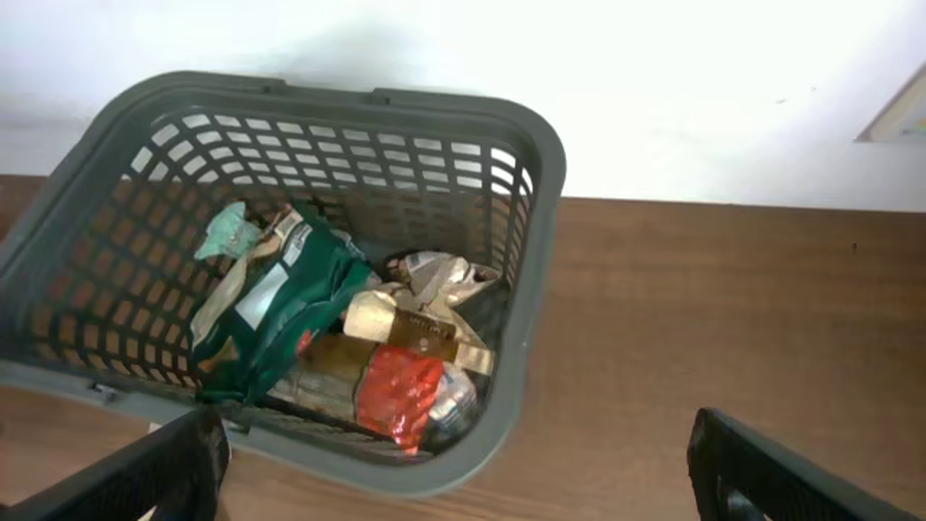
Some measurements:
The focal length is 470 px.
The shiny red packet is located 0.370 m from the end effector's fingertips.
